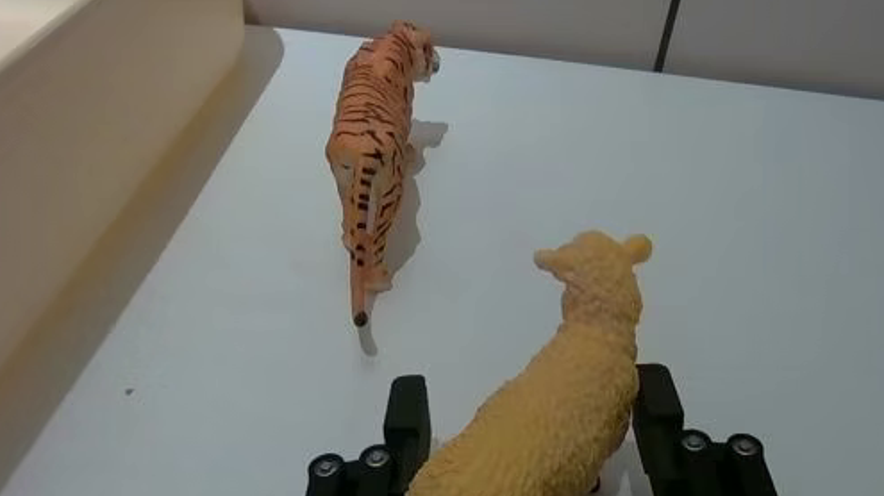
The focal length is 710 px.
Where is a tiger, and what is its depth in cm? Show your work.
Pixel: (375, 141)
Opposite edges: (329, 163), (404, 179)
Size in the image = √((404 − 329)² + (179 − 163)²) = 77 px
Actual size ≈ 2.3 cm
Distance from the camera = focal length × actual size / size in the image = 710 × 2.3 / 77 = 21.2 cm
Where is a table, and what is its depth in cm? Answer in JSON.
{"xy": [802, 231], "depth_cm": 28.7}
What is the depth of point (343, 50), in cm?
34.7
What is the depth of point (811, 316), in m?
0.249
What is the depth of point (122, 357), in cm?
20.2
